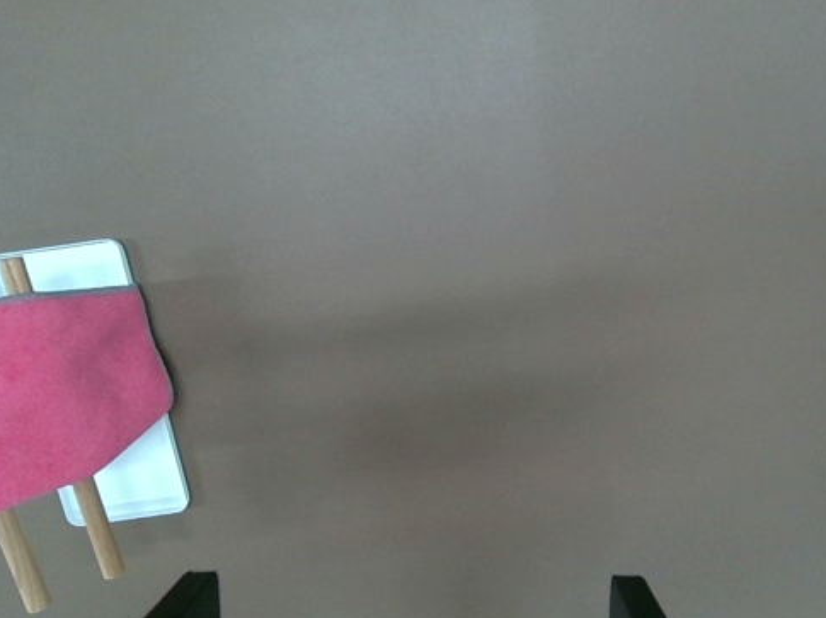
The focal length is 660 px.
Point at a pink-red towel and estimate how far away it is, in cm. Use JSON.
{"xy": [36, 387], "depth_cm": 43.9}
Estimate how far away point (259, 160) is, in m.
0.513
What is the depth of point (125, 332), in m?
0.511
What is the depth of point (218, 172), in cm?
51.4
